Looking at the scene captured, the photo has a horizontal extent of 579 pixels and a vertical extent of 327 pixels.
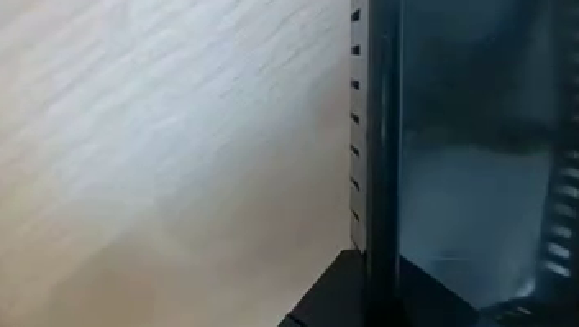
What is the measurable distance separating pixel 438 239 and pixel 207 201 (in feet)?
0.23

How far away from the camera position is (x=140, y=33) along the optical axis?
0.503ft

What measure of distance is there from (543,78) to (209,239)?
0.362 feet

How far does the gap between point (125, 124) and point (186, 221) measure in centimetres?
3.2

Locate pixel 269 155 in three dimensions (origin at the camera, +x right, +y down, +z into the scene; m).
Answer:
(-0.006, -0.002, 0.157)

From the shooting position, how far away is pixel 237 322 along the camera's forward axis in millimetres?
157

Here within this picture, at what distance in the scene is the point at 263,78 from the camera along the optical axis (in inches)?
6.18

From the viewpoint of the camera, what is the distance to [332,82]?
0.16m

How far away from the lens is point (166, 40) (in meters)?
0.15

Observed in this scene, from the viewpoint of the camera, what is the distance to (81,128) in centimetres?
15.2

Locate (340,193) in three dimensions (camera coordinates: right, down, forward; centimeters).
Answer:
(1.5, 0.9, 16.0)

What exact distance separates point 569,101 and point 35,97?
15.6 centimetres

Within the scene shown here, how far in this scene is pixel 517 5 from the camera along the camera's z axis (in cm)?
15.0

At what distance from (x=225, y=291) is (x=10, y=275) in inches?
2.34

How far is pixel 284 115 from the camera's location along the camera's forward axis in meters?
0.16

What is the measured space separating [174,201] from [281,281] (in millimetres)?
39

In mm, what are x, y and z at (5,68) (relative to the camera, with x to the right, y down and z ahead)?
(-77, -26, 149)

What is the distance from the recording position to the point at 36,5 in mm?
150
